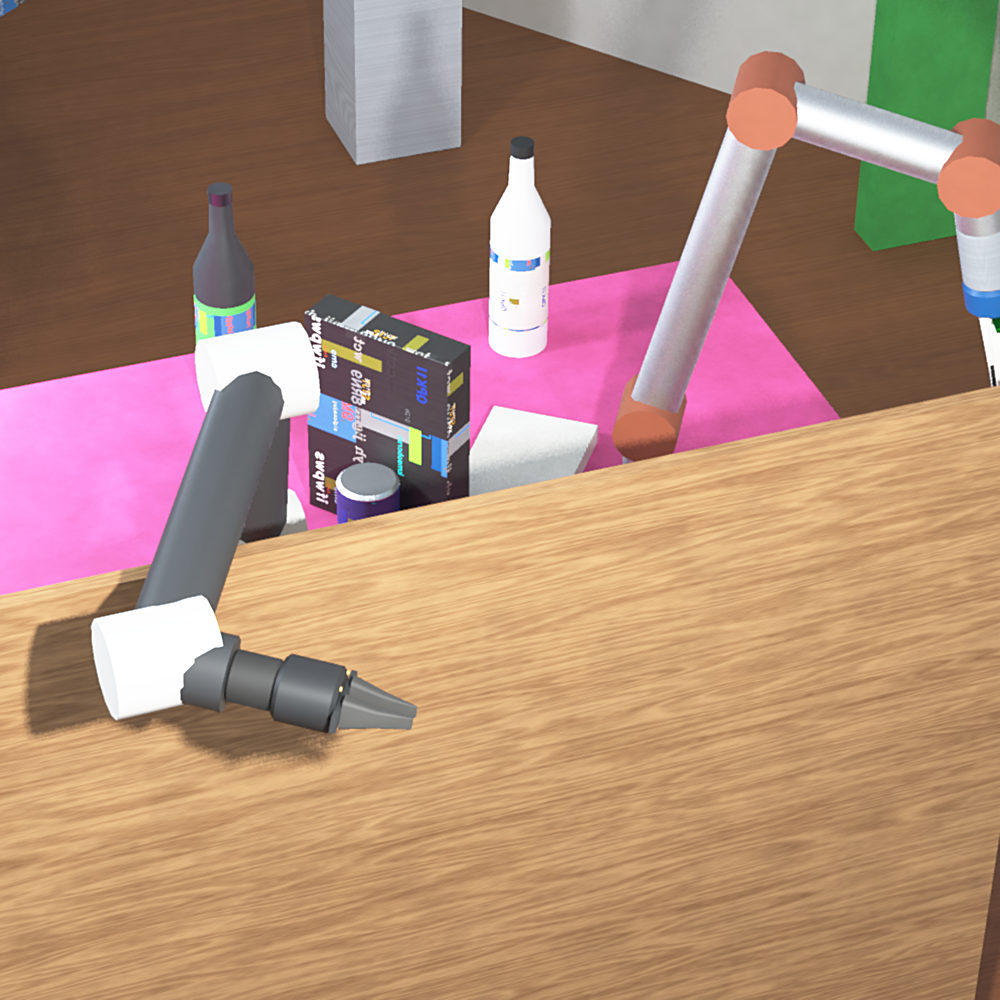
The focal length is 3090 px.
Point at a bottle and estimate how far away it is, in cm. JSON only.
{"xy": [519, 261], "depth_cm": 394.4}
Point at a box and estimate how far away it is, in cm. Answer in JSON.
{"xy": [387, 404], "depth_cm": 360.6}
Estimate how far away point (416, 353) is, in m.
3.538
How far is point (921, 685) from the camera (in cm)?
355.4
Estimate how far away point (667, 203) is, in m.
6.007
